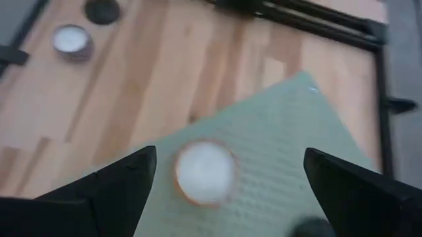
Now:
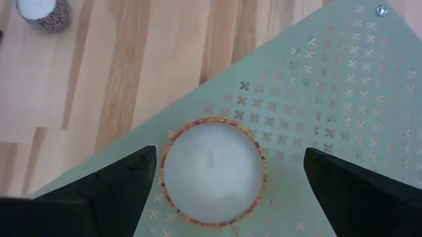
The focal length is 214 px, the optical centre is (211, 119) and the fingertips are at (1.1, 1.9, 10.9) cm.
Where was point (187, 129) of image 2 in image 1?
[190, 147]
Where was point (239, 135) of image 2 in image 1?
[223, 154]
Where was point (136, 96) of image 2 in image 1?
[136, 122]
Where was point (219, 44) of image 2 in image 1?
[206, 91]
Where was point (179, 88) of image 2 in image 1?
[171, 121]
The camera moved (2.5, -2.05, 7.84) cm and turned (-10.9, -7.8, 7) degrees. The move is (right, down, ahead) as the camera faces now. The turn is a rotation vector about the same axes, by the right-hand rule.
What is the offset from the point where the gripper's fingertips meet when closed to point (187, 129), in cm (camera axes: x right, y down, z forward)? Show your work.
Same point in image 1: (190, 147)
Lens distortion: small
With the camera's turn undone = (190, 147) rotated by (10.9, 7.8, -7) degrees = (220, 107)
Shift in x = 220 - 187 = 33 px
Pixels from centre = 220 - 211 = 9 px
Depth = (focal length * move right - pixels from centre * move ahead) / shift = (214 * 2.5 - 9 * 7.84) / 33 = (535 - 70.56) / 33 = 464.44 / 33 = 14.1 cm
Right of the camera = (x - centre x) * depth / focal length = (187 - 211) * 14.1 / 214 = -1.6 cm
Down from the camera = (y - centre y) * depth / focal length = (129 - 119) * 14.1 / 214 = 0.7 cm
Offset = (right, down, depth) - fingertips = (-1.6, 0.7, 14.1) - (1.1, 1.9, 10.9) = (-2.7, -1.2, 3.2) cm
Between the fingers? no
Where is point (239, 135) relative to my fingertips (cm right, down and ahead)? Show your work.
Same point in image 1: (223, 154)
Lens distortion: small
With the camera's turn undone = (223, 154) rotated by (10.9, 7.8, -7) degrees = (254, 110)
Shift in y = 110 - 135 = -25 px
Pixels from centre = 110 - 119 = -9 px
Depth = (focal length * move down - pixels from centre * move ahead) / shift = (214 * (-2.05) - (-9) * 7.84) / (-25) = (-438.7 - (-70.56)) / (-25) = -368.14 / (-25) = 14.7 cm
Right of the camera = (x - centre x) * depth / focal length = (239 - 211) * 14.7 / 214 = 1.9 cm
Down from the camera = (y - centre y) * depth / focal length = (135 - 119) * 14.7 / 214 = 1.1 cm
Offset = (right, down, depth) - fingertips = (1.9, 1.1, 14.7) - (1.1, 1.9, 10.9) = (0.8, -0.8, 3.8) cm
Between the fingers? no
